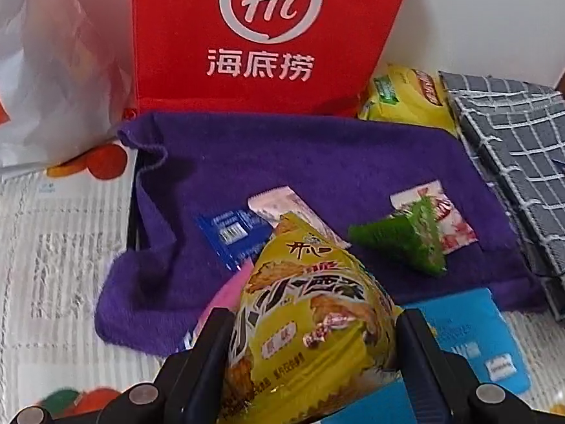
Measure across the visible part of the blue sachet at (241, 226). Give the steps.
True size: about 4.5 cm
Opposite edges: (212, 248), (258, 214)
Size in pixels = sqrt((258 - 212)^2 + (248 - 214)^2) = 57 px
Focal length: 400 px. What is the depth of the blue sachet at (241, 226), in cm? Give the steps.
Distance from the camera = focal length * true size / size in pixels = 400 * 4.5 / 57 = 31.6 cm
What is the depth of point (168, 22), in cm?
27.6
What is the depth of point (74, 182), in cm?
30.9
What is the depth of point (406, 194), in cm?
37.2
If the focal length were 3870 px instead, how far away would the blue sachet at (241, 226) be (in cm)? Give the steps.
Distance from the camera = focal length * true size / size in pixels = 3870 * 4.5 / 57 = 305.5 cm
